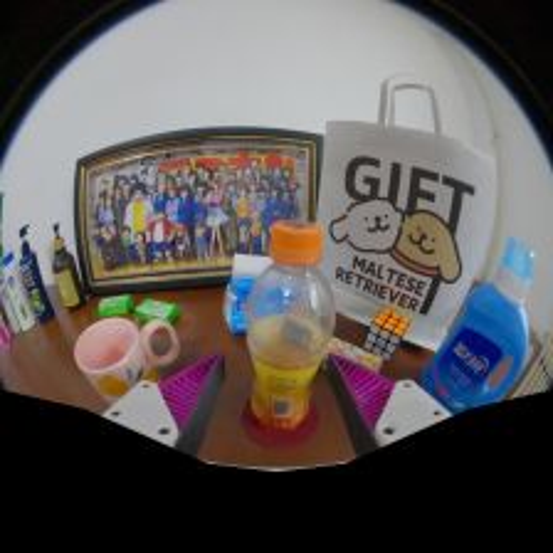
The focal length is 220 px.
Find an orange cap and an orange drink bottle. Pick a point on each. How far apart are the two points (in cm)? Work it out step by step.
Orange cap: at (292, 243), depth ≈ 11.7 cm
Orange drink bottle: at (290, 312), depth ≈ 12.5 cm
Offset across the image ≈ 3.9 cm
Depth offset = 12.5 - 11.7 = 0.8 cm
Total distance = √(offset across the image² + depth offset²) = √(3.9² + 0.8²) = 4.0 cm
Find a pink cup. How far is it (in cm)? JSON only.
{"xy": [114, 356], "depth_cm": 21.1}
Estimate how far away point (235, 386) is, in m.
0.25
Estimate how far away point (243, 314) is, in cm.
32.7
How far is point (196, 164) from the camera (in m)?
0.39
